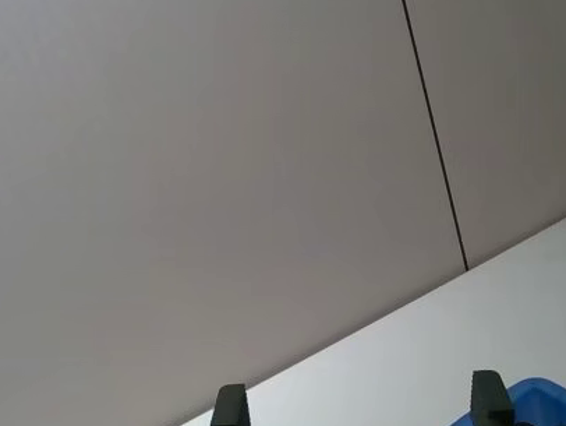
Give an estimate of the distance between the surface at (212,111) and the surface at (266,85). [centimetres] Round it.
6
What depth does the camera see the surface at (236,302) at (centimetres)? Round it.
55
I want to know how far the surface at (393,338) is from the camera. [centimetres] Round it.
56
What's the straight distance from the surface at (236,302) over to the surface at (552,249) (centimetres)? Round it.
38
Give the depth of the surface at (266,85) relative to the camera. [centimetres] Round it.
52
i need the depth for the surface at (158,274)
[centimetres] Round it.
51
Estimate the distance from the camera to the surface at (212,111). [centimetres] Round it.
51
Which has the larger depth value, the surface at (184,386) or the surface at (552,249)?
surface at (552,249)
